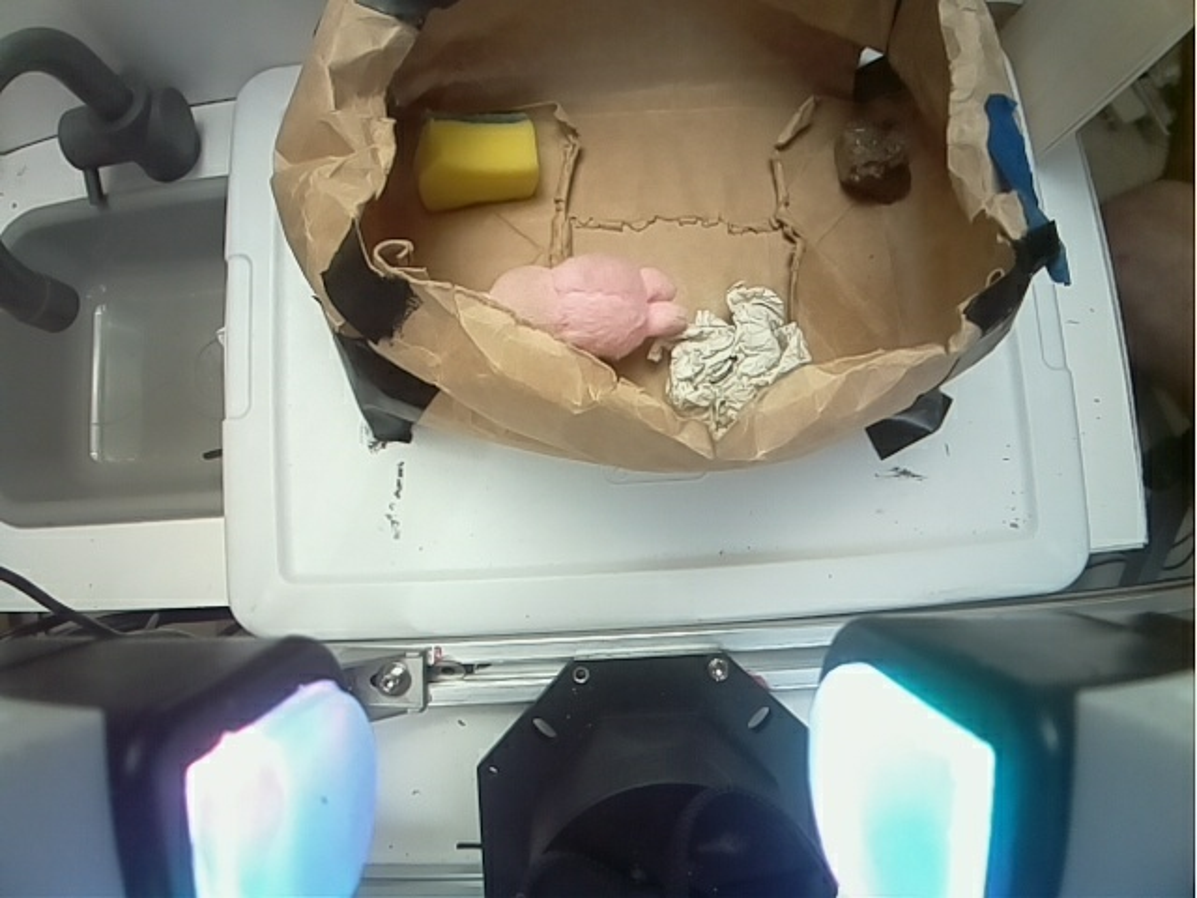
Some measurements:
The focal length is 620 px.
> Quick one: the sponge at x=479, y=158 wider than 8 cm? Yes or no?
No
> How do I get the sponge at x=479, y=158 to the location of the plush toy at x=601, y=304? Answer in camera directions: left/right, up/down, forward/back. I need it in centimeters.
right by 5.3, down by 7.4 and back by 3.0
